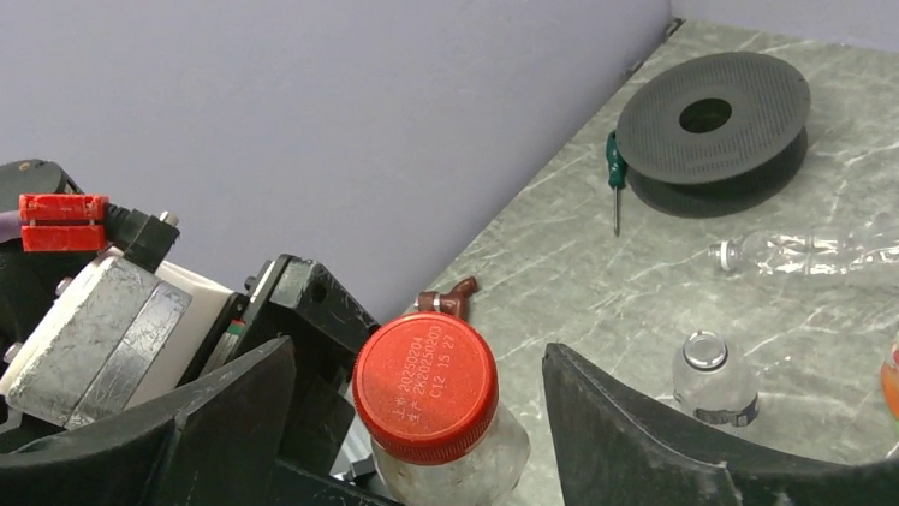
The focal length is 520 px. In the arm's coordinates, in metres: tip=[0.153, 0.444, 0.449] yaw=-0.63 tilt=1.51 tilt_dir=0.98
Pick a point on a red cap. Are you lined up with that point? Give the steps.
Red cap: pixel (424, 375)
Where the gripper would land, going straight down: (416, 351)
Error right in the picture ≈ 0.005 m
Error up in the picture ≈ -0.010 m
Picture right, in the arm's axes = (cos(yaw), sin(yaw)) = (cos(-0.63), sin(-0.63)) = (0.808, -0.589)
Picture up, in the arm's axes = (-sin(yaw), cos(yaw)) = (0.589, 0.808)
Move = error right * picture right + error up * picture up = 0.005 * (0.808, -0.589) + (-0.010) * (0.589, 0.808) = (-0.002, -0.011) m
New position = tip + move = (0.153, 0.444) + (-0.002, -0.011) = (0.151, 0.433) m
Distance to move = sqrt((-0.002)^2 + (-0.011)^2) = 0.011 m
Lined up (within 0.02 m)? 0.011 < 0.02, so yes
